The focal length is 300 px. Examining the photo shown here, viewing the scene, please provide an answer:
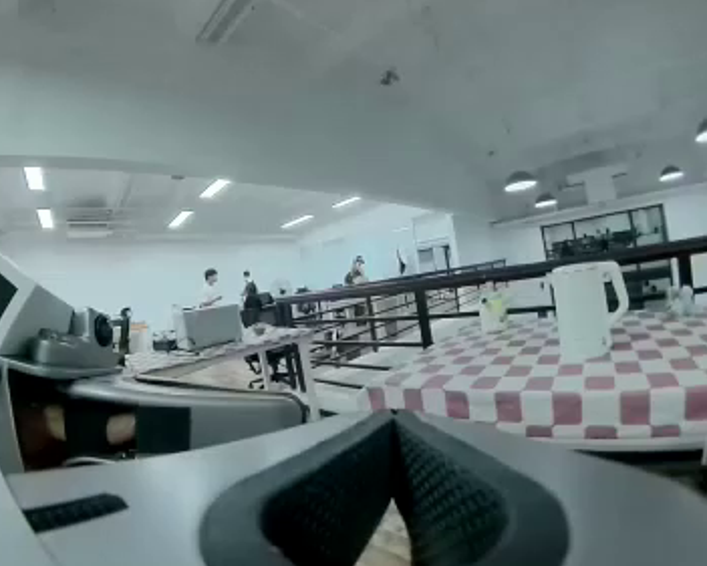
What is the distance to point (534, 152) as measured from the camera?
515.8 centimetres

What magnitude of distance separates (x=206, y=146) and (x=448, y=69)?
293.2 centimetres

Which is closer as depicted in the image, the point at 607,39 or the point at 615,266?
the point at 615,266

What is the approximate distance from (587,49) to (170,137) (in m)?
4.79

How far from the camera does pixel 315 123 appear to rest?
3.33 meters

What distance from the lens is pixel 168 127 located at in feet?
7.89

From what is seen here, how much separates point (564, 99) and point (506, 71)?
1.33m

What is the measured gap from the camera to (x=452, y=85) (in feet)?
11.24

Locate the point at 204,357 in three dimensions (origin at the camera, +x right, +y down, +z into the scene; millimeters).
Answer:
(-899, 449, 1749)

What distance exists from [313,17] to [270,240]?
14.999 feet

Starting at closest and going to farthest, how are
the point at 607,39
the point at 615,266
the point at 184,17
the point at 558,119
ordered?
the point at 615,266 < the point at 184,17 < the point at 607,39 < the point at 558,119

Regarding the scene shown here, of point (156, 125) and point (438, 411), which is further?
point (156, 125)

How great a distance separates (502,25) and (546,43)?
2.298 ft

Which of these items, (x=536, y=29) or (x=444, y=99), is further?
(x=444, y=99)

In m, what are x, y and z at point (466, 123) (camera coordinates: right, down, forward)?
(1.763, -2.553, 4.274)

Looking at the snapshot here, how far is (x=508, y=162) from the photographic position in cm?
550.4

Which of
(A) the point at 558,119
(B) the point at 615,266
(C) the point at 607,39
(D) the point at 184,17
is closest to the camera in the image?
(B) the point at 615,266

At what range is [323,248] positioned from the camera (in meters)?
5.98

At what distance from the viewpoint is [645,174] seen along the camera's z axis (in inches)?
172.14

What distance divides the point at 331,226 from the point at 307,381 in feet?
13.28

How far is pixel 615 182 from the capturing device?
4.72m

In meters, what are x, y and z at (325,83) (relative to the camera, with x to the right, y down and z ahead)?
(-0.392, -2.413, 3.291)

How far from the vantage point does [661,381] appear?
1.415 ft
